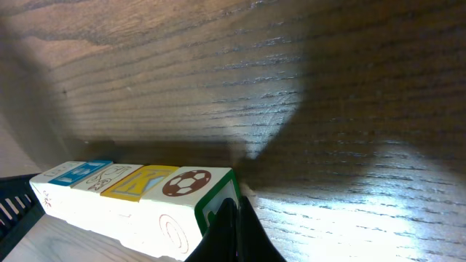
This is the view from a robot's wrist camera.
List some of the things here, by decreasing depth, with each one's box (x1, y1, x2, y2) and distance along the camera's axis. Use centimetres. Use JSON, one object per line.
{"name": "black plastic basket", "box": [0, 174, 44, 261], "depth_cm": 16.4}
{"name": "white toy block", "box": [29, 162, 85, 219], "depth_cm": 14.5}
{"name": "white toy block", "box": [135, 167, 240, 260], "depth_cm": 8.5}

